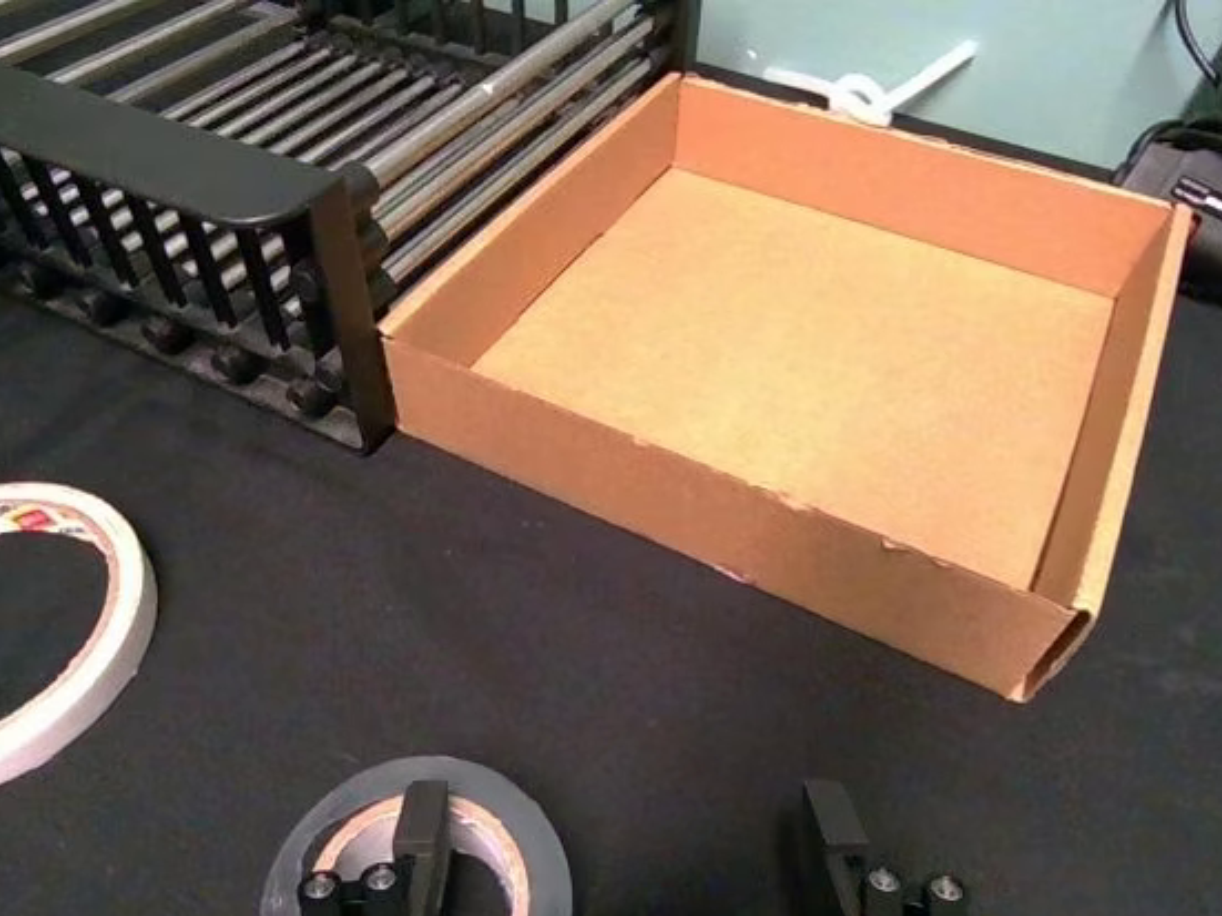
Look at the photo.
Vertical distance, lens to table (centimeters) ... 19.4
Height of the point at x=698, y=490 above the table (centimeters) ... 2.8
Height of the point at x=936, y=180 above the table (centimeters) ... 2.5
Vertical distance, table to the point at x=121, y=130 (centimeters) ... 8.8
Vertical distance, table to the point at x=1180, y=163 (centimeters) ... 4.1
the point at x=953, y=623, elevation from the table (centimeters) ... 1.9
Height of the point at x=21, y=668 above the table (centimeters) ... 0.0
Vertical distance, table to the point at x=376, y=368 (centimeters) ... 2.9
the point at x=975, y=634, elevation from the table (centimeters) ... 1.8
